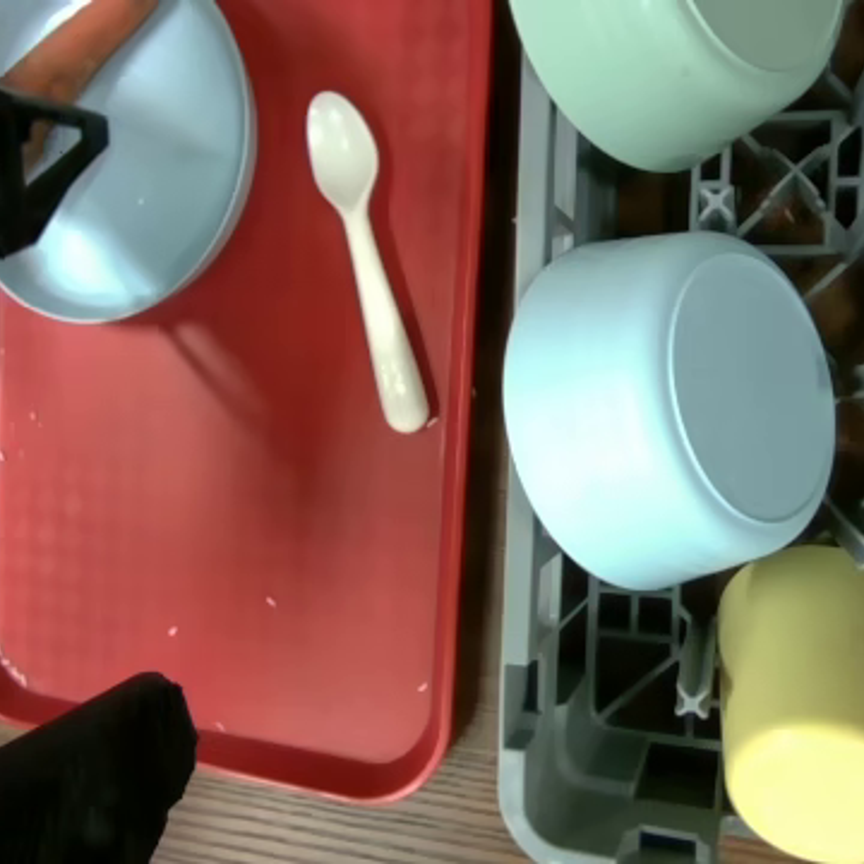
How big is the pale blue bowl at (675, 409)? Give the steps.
Real span ≈ 9.9 cm
Edges: (643, 239), (695, 576)
Span in the image = √((695 − 643)² + (576 − 239)²) = 341 px
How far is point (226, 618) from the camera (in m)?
0.399
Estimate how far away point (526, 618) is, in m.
0.253
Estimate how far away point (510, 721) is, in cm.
26.2
